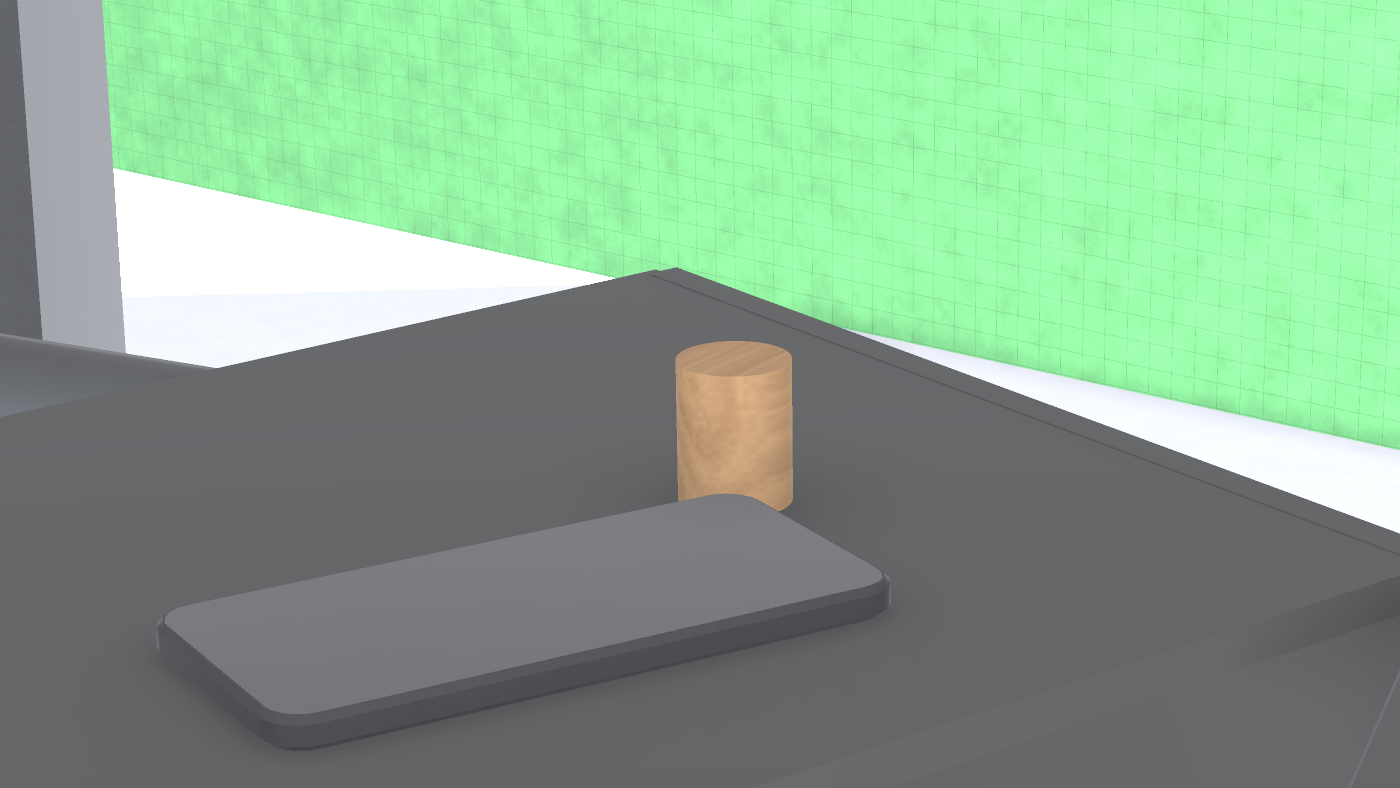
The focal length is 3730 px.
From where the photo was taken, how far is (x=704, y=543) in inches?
34.63

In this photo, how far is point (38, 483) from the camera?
0.952m

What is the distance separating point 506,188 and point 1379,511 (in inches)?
67.86

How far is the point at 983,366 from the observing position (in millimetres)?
5418

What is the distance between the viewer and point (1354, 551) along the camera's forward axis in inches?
35.08

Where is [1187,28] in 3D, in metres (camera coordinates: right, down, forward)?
(0.665, -0.498, 5.083)

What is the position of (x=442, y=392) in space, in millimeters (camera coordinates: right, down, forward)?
(-70, 0, 1017)

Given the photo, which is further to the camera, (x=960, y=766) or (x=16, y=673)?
(x=960, y=766)

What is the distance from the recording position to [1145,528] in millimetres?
908

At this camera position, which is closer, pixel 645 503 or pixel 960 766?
pixel 645 503

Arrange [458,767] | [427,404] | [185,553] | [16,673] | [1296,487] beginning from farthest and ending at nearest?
[1296,487], [427,404], [185,553], [16,673], [458,767]

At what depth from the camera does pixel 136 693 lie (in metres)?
0.820

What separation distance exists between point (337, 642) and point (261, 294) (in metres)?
5.034

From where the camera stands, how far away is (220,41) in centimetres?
630.5

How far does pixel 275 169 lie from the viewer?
630.0cm

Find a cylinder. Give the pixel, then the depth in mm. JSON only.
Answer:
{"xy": [735, 422], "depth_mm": 911}

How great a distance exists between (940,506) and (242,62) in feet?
17.895

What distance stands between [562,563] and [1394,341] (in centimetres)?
424.8
